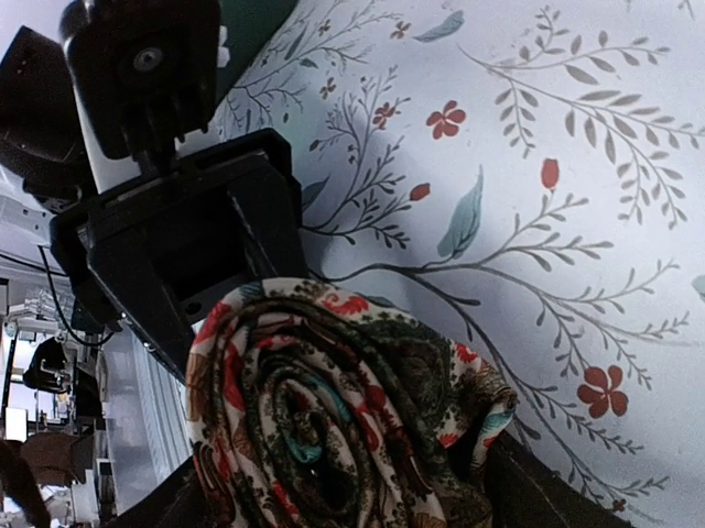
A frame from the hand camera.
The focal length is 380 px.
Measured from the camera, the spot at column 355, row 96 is 175 millimetres away.
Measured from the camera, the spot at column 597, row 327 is 81 millimetres away.
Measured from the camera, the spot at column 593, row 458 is 73 millimetres away.
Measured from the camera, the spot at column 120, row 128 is 79 millimetres away.
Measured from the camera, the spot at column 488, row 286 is 107 millimetres away.
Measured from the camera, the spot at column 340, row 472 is 75 millimetres away.
